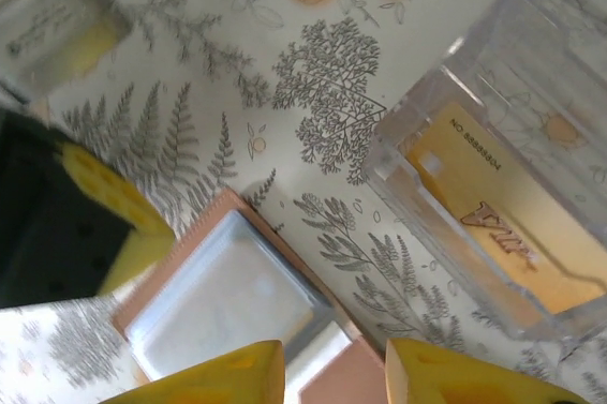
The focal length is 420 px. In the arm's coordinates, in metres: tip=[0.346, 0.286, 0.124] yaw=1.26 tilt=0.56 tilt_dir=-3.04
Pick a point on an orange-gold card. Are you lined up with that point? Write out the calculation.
Orange-gold card: at (518, 224)
Going straight down, the gripper lands at: (390, 290)
Gap right in the picture ≈ 0.051 m
Gap up in the picture ≈ 0.030 m
Picture right, in the arm's axes = (cos(yaw), sin(yaw)) = (cos(1.26), sin(1.26)) = (0.306, 0.952)
Picture up, in the arm's axes = (-sin(yaw), cos(yaw)) = (-0.952, 0.306)
Move = gap right × picture right + gap up × picture up = 0.051 × (0.306, 0.952) + 0.030 × (-0.952, 0.306) = (-0.013, 0.058) m
Goal = tip + move = (0.346, 0.286) + (-0.013, 0.058) = (0.333, 0.344) m
Length of the move = √((-0.013)² + 0.058²) = 0.059 m
Lined up (within 0.02 m)? 0.059 ≥ 0.02, so no
